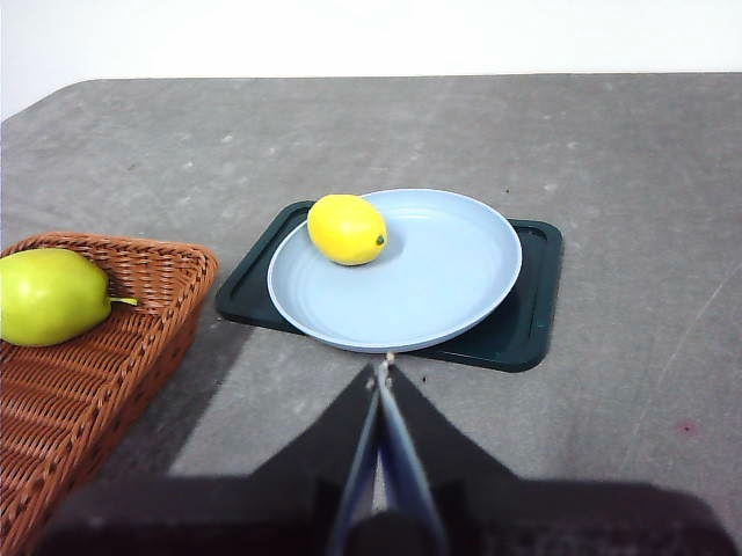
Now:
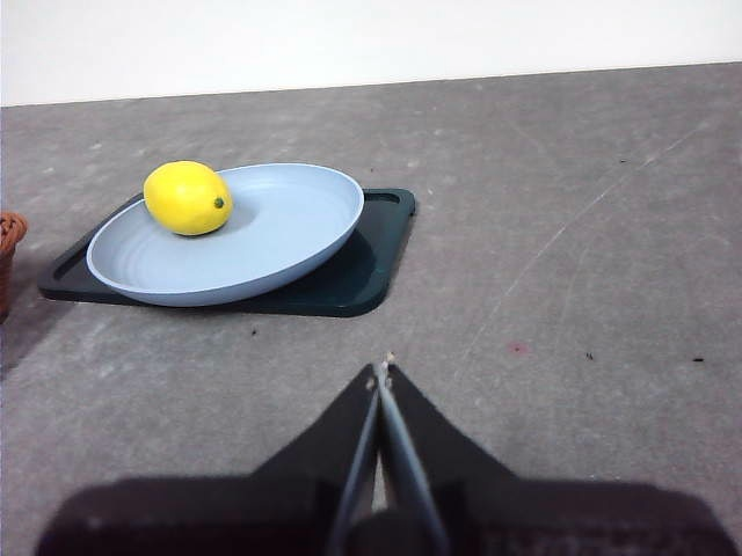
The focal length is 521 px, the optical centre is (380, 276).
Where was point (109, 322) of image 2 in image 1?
[290, 353]
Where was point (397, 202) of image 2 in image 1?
[544, 240]
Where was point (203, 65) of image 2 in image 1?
[320, 49]
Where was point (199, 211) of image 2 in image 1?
[362, 247]
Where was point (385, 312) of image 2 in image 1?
[548, 370]
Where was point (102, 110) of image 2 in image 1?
[221, 92]
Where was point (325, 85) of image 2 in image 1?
[442, 73]
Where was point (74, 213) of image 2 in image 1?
[226, 222]
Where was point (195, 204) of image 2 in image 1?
[359, 241]
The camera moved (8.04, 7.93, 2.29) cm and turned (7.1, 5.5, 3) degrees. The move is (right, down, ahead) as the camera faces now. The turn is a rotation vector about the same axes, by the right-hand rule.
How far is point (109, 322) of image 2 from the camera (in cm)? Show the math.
Same point in image 1: (290, 353)
Lens distortion: small
Without the rotation = (290, 353) rotated by (-7.1, -5.5, -3) degrees = (240, 429)
Parallax in x = 240 - 109 = 131 px
Pixels from centre = 240 - 380 = -140 px
Depth = (focal length * move right - pixels from centre * move ahead) / parallax = (521 * 8.04 - (-140) * 2.29) / 131 = (4188.84 - (-320.6)) / 131 = 4509.44 / 131 = 34.4 cm
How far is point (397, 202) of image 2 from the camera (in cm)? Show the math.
Same point in image 1: (544, 240)
Lens distortion: small
Without the rotation = (544, 240) rotated by (-7.1, -5.5, -3) degrees = (490, 298)
Parallax in y = 298 - 202 = 96 px
Pixels from centre = 298 - 276 = 22 px
Depth = (focal length * move down - pixels from centre * move ahead) / parallax = (521 * 7.93 - 22 * 2.29) / 96 = (4131.53 - 50.38) / 96 = 4081.15 / 96 = 42.5 cm
